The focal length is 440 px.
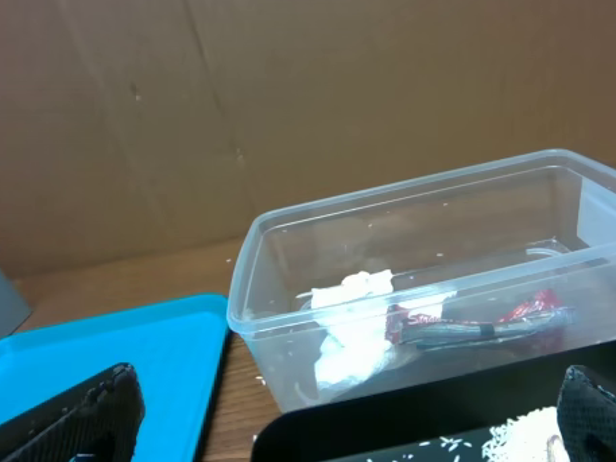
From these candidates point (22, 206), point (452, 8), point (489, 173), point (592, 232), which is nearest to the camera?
point (592, 232)

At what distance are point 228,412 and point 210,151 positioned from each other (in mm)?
364

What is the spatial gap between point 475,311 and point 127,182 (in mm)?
527

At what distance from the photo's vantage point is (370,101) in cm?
55.7

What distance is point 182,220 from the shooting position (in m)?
0.662

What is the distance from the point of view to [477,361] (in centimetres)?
29.5

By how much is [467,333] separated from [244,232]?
434mm

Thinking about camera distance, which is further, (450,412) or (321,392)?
(321,392)

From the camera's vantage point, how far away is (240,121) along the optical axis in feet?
1.914

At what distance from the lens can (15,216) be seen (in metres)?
0.684

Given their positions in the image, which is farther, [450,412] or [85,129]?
[85,129]

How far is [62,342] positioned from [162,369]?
16.6 centimetres

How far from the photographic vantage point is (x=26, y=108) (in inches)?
23.59

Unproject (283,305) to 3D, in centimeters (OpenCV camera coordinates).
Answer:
(-2.2, 7.2, 43.0)

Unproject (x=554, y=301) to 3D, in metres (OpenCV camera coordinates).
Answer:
(0.162, 0.046, 0.273)

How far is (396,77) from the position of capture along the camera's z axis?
0.540 meters

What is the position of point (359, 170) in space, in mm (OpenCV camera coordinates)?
(72, -84, 602)

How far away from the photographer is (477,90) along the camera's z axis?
0.539 meters

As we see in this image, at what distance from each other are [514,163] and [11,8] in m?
0.595

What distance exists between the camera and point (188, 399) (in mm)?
376

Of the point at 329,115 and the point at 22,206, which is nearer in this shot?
the point at 329,115

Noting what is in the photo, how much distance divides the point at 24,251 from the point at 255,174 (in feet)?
1.287

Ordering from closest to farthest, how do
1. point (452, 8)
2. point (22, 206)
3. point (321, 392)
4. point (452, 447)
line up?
point (452, 447) → point (321, 392) → point (452, 8) → point (22, 206)
